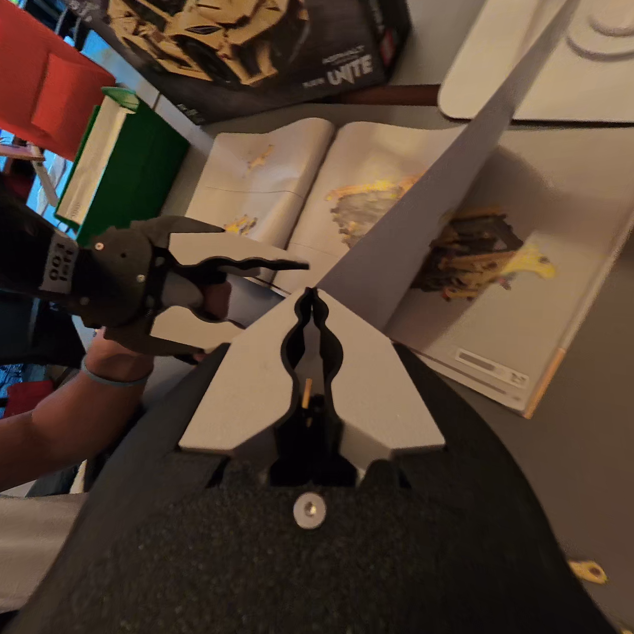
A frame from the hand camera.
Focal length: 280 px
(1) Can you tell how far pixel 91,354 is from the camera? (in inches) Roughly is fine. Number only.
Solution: 11
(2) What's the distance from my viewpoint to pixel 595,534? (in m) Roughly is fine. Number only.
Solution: 0.15
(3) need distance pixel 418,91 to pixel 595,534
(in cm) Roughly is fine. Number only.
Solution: 36
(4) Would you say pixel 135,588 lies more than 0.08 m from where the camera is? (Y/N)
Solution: N
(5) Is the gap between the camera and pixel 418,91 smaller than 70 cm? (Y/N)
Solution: Y
